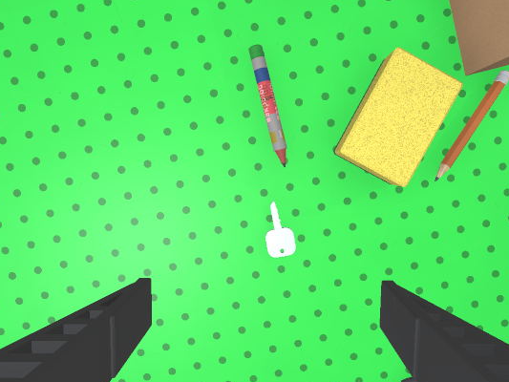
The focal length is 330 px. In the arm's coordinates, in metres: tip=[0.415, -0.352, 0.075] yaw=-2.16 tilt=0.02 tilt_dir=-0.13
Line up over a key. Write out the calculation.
Key: at (279, 237)
Spot straight below the gripper: (269, 226)
Gap right in the picture ≈ 0.010 m
Gap up in the picture ≈ -0.009 m
Picture right, in the arm's axes = (cos(yaw), sin(yaw)) = (cos(-2.16), sin(-2.16)) = (-0.556, -0.831)
Picture up, in the arm's axes = (-sin(yaw), cos(yaw)) = (0.831, -0.556)
Move = gap right × picture right + gap up × picture up = 0.010 × (-0.556, -0.831) + (-0.009) × (0.831, -0.556) = (-0.013, -0.003) m
Goal = tip + move = (0.415, -0.352) + (-0.013, -0.003) = (0.402, -0.355) m
Distance to move = √((-0.013)² + (-0.003)²) = 0.013 m
Lined up before moving (within 0.02 m)? 0.013 < 0.02, so yes
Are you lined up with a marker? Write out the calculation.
Marker: at (268, 101)
Spot straight below the gripper: (269, 226)
Gap right in the picture ≈ -0.003 m
Gap up in the picture ≈ 0.114 m
Picture right, in the arm's axes = (cos(yaw), sin(yaw)) = (cos(-2.16), sin(-2.16)) = (-0.556, -0.831)
Picture up, in the arm's axes = (-sin(yaw), cos(yaw)) = (0.831, -0.556)
Move = gap right × picture right + gap up × picture up = -0.003 × (-0.556, -0.831) + 0.114 × (0.831, -0.556) = (0.096, -0.061) m
Goal = tip + move = (0.415, -0.352) + (0.096, -0.061) = (0.511, -0.413) m
Distance to move = √(0.096² + (-0.061)²) = 0.114 m
Lined up (within 0.02 m)? 0.114 ≥ 0.02, so no
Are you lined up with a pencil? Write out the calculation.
Pencil: at (474, 122)
Spot straight below the gripper: (269, 226)
Gap right in the picture ≈ 0.181 m
Gap up in the picture ≈ 0.100 m
Picture right, in the arm's axes = (cos(yaw), sin(yaw)) = (cos(-2.16), sin(-2.16)) = (-0.556, -0.831)
Picture up, in the arm's axes = (-sin(yaw), cos(yaw)) = (0.831, -0.556)
Move = gap right × picture right + gap up × picture up = 0.181 × (-0.556, -0.831) + 0.100 × (0.831, -0.556) = (-0.018, -0.206) m
Goal = tip + move = (0.415, -0.352) + (-0.018, -0.206) = (0.397, -0.558) m
Distance to move = √((-0.018)² + (-0.206)²) = 0.207 m
Lined up (within 0.02 m)? 0.207 ≥ 0.02, so no
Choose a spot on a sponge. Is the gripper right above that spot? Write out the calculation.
Sponge: at (397, 117)
Spot straight below the gripper: (269, 226)
Gap right in the picture ≈ 0.104 m
Gap up in the picture ≈ 0.098 m
Picture right, in the arm's axes = (cos(yaw), sin(yaw)) = (cos(-2.16), sin(-2.16)) = (-0.556, -0.831)
Picture up, in the arm's axes = (-sin(yaw), cos(yaw)) = (0.831, -0.556)
Move = gap right × picture right + gap up × picture up = 0.104 × (-0.556, -0.831) + 0.098 × (0.831, -0.556) = (0.024, -0.141) m
Goal = tip + move = (0.415, -0.352) + (0.024, -0.141) = (0.439, -0.493) m
Distance to move = √(0.024² + (-0.141)²) = 0.143 m
Lined up (within 0.02 m)? 0.143 ≥ 0.02, so no
